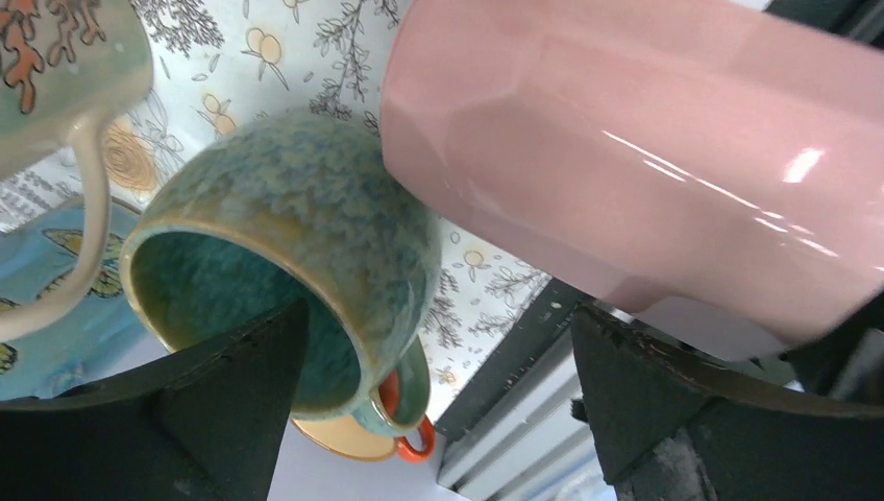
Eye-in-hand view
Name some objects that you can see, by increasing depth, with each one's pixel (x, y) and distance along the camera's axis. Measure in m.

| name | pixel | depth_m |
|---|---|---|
| pink ceramic mug | [710, 172] | 0.086 |
| mug with cream handle | [68, 68] | 0.156 |
| blue butterfly plate | [35, 258] | 0.212 |

